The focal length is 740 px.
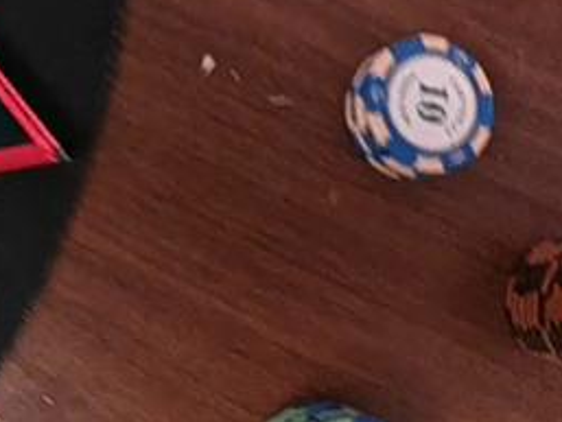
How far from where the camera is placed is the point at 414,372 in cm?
21.9

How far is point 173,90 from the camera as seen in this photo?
209 mm

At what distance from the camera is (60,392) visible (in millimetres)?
200

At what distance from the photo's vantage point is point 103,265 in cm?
20.4

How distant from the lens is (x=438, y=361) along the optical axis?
0.221 m

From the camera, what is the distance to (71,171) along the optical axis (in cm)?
20.1

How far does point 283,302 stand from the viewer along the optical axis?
213 millimetres

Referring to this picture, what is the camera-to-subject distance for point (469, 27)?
0.228 metres

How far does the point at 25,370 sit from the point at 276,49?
0.118 m

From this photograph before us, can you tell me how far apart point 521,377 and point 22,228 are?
158 millimetres

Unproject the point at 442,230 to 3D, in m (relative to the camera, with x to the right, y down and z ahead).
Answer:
(0.049, 0.006, 0.223)

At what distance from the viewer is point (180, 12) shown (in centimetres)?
21.1

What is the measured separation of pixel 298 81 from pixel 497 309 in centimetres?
9.4

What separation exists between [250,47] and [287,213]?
0.050m

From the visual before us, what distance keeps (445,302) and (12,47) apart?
14.8 cm

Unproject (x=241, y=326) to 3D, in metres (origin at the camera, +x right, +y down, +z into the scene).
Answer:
(-0.011, 0.033, 0.210)

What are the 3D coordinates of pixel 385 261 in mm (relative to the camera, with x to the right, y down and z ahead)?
(31, 15, 219)
